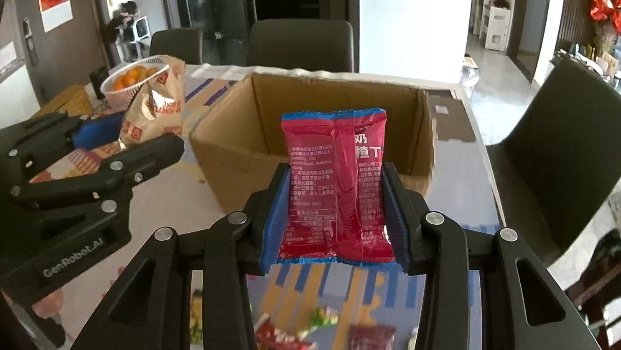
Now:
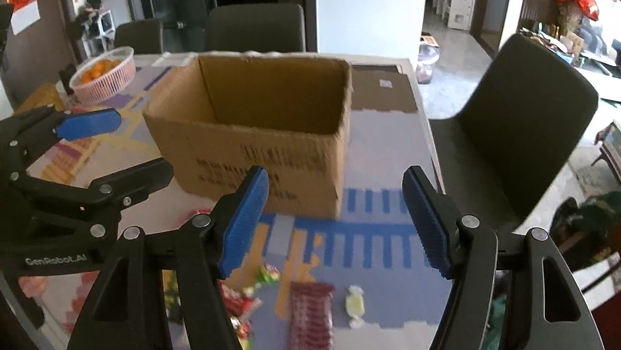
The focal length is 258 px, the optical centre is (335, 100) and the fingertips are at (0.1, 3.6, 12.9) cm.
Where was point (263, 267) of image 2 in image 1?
[321, 310]
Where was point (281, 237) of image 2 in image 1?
[339, 277]
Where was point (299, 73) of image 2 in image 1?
[370, 99]
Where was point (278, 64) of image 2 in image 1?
[346, 88]
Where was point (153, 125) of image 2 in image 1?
[200, 150]
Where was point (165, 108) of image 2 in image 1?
[214, 130]
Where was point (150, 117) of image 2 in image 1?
[197, 140]
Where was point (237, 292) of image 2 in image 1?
[291, 336]
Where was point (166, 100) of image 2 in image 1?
[216, 122]
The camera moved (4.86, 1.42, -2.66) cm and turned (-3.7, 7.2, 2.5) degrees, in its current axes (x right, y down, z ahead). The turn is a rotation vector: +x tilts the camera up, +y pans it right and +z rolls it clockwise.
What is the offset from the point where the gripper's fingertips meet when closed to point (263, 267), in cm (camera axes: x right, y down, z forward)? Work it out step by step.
Same point in image 1: (321, 310)
Lens distortion: too large to triangulate
Estimated depth ≈ 22.5 cm
Right of the camera ≈ -7.7 cm
Down from the camera ≈ 17.8 cm
Offset = (right, down, depth) - fingertips = (-7.7, 17.8, 22.5) - (0.1, 3.6, 12.9) = (-7.8, 14.2, 9.6) cm
Between the fingers? no
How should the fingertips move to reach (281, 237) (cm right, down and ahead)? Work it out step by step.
Same point in image 1: (339, 277)
Lens distortion: too large to triangulate
Estimated depth ≈ 27.9 cm
Right of the camera ≈ -6.6 cm
Down from the camera ≈ 16.8 cm
Offset = (right, down, depth) - fingertips = (-6.6, 16.8, 27.9) - (0.1, 3.6, 12.9) = (-6.7, 13.2, 15.0) cm
Between the fingers? no
